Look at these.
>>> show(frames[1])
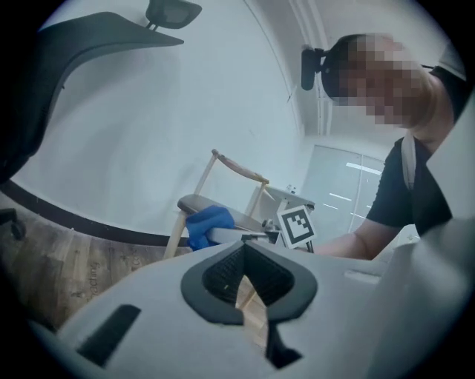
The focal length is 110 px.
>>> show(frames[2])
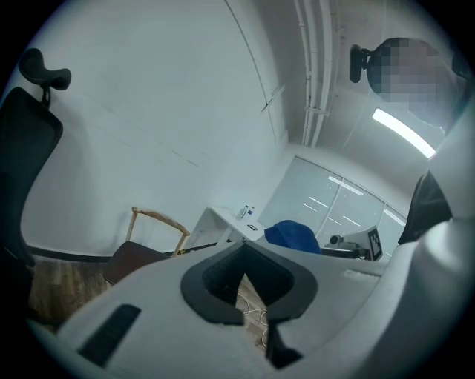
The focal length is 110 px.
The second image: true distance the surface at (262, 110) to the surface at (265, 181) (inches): 52.5
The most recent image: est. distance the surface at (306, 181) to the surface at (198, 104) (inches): 83.9
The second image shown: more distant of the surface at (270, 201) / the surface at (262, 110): surface at (270, 201)
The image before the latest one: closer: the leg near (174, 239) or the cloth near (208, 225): cloth
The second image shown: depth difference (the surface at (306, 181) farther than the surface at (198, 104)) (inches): 54.0
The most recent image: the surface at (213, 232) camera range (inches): 63.2
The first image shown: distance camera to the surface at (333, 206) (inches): 66.2
